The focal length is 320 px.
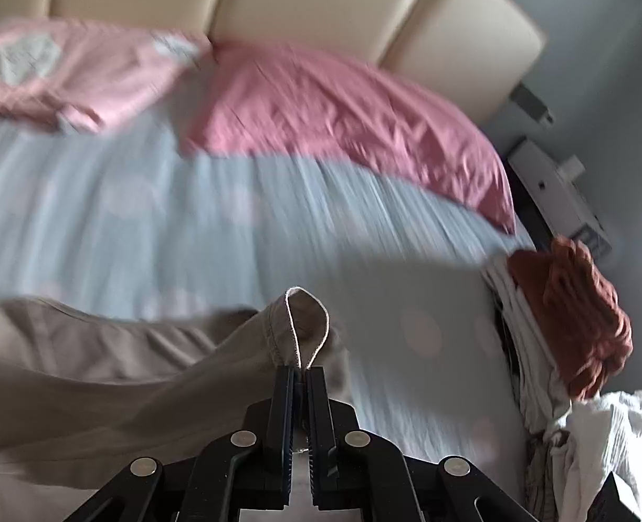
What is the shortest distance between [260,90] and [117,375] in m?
0.47

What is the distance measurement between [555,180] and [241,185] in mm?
1149

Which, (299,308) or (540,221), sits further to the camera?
(540,221)

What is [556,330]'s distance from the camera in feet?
1.24

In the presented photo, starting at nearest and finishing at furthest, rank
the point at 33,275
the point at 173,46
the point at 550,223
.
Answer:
the point at 33,275
the point at 173,46
the point at 550,223

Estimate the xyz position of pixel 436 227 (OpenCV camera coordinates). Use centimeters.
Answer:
(20.5, -6.2, 54.6)

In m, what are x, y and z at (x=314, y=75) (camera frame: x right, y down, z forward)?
(-0.006, -0.332, 0.511)

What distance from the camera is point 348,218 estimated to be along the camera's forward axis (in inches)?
18.04

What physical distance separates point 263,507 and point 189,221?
33.9 centimetres

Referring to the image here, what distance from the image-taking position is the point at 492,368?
1.334 feet

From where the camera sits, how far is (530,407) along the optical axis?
389 millimetres

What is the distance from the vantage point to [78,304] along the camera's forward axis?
24.1 cm

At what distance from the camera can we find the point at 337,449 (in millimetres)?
70

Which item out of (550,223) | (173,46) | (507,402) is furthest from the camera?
(550,223)

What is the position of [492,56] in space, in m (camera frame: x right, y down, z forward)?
(0.536, -0.636, 0.745)

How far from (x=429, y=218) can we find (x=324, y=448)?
1.754ft

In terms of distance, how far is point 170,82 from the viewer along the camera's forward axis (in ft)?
1.60

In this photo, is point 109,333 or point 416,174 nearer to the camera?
point 109,333

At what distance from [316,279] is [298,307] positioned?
0.747ft

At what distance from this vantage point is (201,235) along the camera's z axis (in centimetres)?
34.5

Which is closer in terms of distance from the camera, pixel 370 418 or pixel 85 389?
pixel 85 389

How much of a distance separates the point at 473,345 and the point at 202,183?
1.417 feet

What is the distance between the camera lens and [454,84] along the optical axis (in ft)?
2.73
